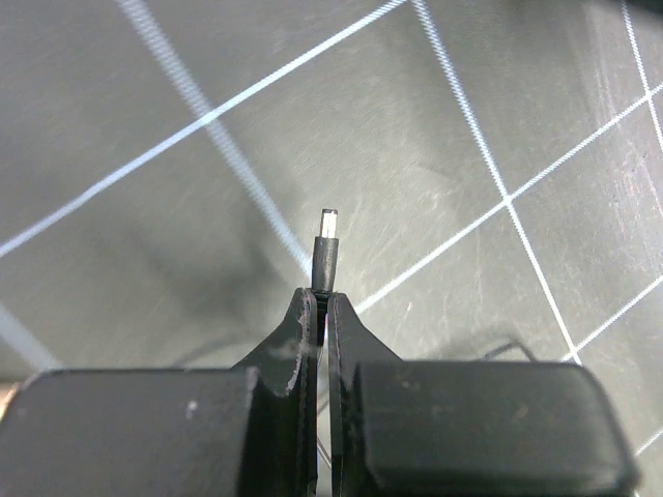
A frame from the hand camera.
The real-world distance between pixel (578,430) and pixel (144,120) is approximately 0.167 m.
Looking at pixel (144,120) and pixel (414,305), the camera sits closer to pixel (144,120).
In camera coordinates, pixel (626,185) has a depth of 0.230 m.
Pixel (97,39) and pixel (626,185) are 0.270 m apart.
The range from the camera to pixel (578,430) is 0.031 m.
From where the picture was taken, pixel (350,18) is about 0.170 m away.
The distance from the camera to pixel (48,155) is 0.148 m.
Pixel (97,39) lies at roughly 0.146 m from the camera.
